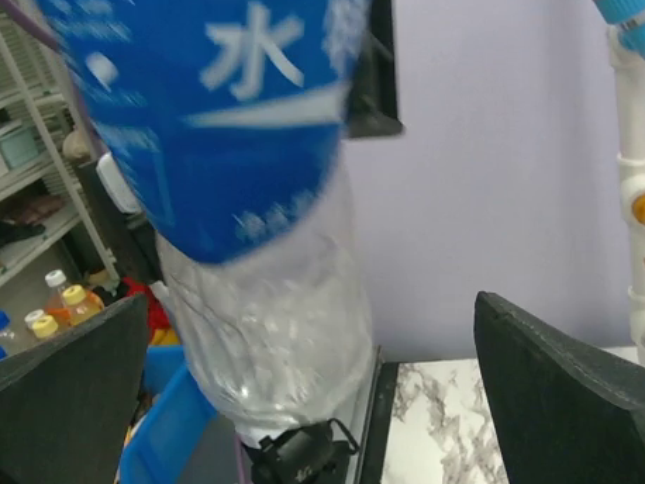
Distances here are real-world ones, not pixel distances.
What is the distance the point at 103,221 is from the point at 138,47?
1.562ft

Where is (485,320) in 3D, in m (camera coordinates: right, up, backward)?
(0.040, -0.019, -0.135)

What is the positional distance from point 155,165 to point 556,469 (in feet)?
0.271

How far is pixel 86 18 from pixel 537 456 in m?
0.104

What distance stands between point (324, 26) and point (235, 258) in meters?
0.044

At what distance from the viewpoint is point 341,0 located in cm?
7.7

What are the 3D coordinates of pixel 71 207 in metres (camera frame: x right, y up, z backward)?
(-1.256, 0.173, -2.764)

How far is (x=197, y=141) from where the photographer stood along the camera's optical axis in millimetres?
82

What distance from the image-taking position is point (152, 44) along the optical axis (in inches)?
2.89

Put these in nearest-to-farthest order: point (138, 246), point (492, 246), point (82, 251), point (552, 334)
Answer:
point (552, 334)
point (138, 246)
point (492, 246)
point (82, 251)

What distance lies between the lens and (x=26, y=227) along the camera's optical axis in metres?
2.561

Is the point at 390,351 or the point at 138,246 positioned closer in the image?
the point at 138,246

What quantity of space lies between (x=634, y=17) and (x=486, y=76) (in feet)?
0.991

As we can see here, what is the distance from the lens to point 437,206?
729mm

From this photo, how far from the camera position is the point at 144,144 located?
84 mm

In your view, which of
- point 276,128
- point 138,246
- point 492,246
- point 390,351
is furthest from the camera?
point 390,351

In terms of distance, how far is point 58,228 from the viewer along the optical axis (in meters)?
2.595

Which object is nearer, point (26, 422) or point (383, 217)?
point (26, 422)

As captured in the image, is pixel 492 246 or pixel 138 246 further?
pixel 492 246

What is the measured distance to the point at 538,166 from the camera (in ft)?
2.216

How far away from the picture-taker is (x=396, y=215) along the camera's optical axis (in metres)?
0.749

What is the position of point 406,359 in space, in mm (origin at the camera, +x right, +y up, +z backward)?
(132, -184, -868)

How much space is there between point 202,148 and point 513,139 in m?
0.645
